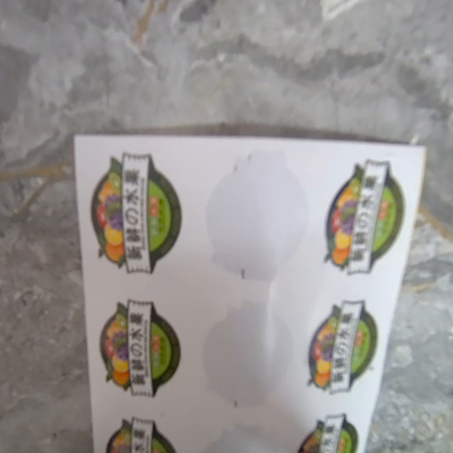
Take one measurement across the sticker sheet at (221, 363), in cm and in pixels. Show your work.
Actual size ≈ 7.3 cm
Opposite edges: (88, 363), (383, 363)
Size in the image = 383 − 88 = 295 px
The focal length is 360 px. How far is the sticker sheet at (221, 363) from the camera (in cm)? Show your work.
Distance = focal length × actual size / size in the image = 360 × 7.3 / 295 = 8.9 cm
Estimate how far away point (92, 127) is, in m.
0.071
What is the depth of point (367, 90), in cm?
7.3
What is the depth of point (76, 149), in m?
0.072
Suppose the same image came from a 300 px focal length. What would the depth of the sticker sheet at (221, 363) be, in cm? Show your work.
Distance = focal length × actual size / size in the image = 300 × 7.3 / 295 = 7.4 cm
